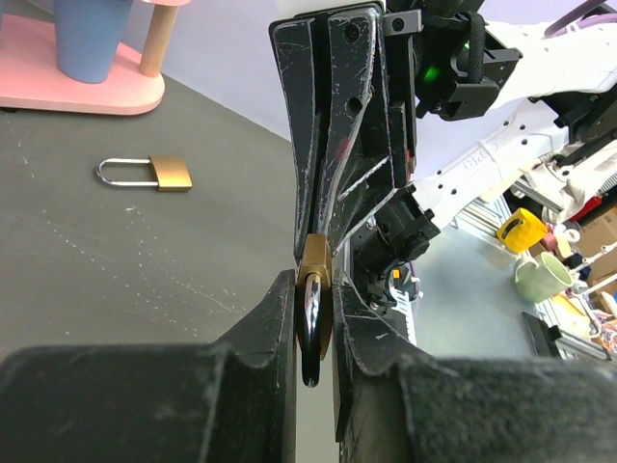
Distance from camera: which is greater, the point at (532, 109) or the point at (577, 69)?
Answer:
point at (532, 109)
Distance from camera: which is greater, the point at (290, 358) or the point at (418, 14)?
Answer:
point at (418, 14)
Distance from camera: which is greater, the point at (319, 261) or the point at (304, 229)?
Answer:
point at (304, 229)
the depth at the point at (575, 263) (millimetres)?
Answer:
3285
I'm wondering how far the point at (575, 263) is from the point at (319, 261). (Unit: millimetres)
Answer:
3922
